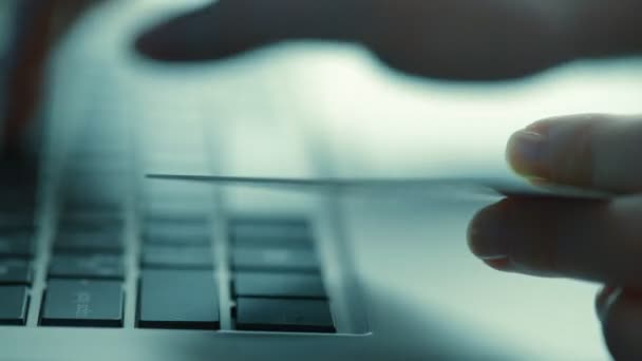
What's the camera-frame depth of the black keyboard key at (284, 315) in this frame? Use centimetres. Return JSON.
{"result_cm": 21.2}

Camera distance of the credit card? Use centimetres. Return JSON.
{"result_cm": 20.8}

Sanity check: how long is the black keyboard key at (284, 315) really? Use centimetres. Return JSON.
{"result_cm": 1.6}

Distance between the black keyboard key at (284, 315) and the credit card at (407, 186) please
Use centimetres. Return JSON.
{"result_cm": 3.0}

